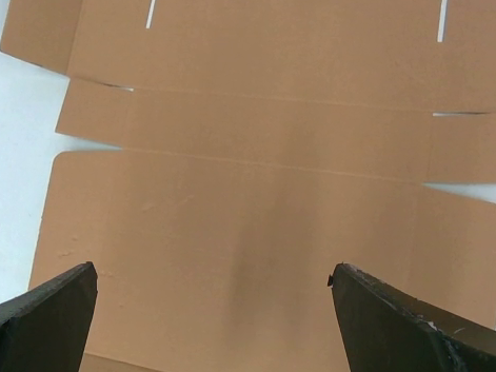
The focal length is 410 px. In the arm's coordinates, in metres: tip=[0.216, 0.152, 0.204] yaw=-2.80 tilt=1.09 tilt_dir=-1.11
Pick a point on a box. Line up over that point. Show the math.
Box: pixel (282, 106)
Spot straight below the gripper: (270, 288)
Gap right in the image ≈ 0.016 m
Gap up in the image ≈ 0.152 m
Image right, in the arm's axes = (cos(yaw), sin(yaw)) = (cos(-2.80), sin(-2.80)) = (-0.942, -0.335)
Image up, in the arm's axes = (-sin(yaw), cos(yaw)) = (0.335, -0.942)
Move = gap right · image right + gap up · image up = 0.016 · (-0.942, -0.335) + 0.152 · (0.335, -0.942) = (0.036, -0.149) m
Target = tip + move = (0.216, 0.152) + (0.036, -0.149) = (0.252, 0.003) m
Length of the move = √(0.036² + (-0.149)²) = 0.153 m
Lined up to begin with (within 0.02 m)? 0.153 ≥ 0.02, so no
